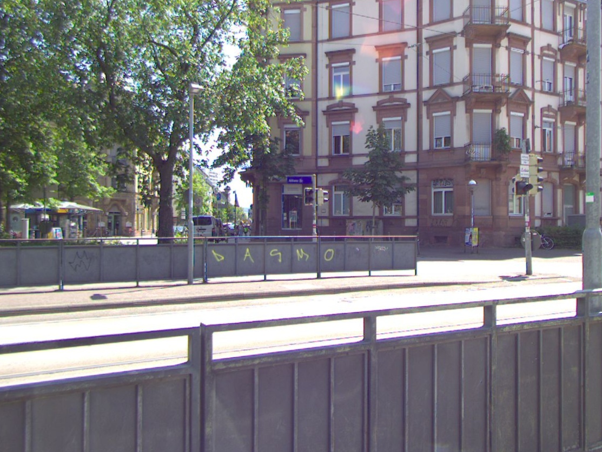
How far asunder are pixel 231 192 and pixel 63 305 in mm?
21183

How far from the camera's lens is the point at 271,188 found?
34.7m

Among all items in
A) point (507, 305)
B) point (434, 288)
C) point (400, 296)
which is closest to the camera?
point (507, 305)

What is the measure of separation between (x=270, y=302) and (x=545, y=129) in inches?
1129

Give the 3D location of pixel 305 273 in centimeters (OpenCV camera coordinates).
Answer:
(12, 112, 1306)

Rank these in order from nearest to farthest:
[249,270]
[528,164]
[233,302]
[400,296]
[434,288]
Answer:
[233,302] < [400,296] < [434,288] < [249,270] < [528,164]

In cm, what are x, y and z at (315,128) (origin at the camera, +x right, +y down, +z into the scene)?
(99, -602, 3422)

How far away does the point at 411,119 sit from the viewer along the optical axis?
31672 mm

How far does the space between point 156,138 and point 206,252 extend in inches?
396

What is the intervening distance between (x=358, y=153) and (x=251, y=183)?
7711 millimetres

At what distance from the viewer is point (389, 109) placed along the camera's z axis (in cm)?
3218

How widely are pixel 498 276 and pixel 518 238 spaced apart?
2.64 meters

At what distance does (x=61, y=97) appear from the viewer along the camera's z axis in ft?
56.4

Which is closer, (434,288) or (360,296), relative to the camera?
(360,296)

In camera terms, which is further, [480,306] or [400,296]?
[400,296]

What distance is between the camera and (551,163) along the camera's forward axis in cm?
3192

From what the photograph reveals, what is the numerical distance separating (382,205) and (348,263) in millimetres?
20084

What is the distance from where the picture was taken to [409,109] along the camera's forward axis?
3168 centimetres

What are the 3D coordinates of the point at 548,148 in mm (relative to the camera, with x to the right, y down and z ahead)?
(15074, -4497, 31566)

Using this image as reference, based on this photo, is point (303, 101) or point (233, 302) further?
point (303, 101)

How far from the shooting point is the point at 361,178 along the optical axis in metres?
29.0

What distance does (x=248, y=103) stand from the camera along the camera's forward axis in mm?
19537

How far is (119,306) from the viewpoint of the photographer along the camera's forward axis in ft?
29.8
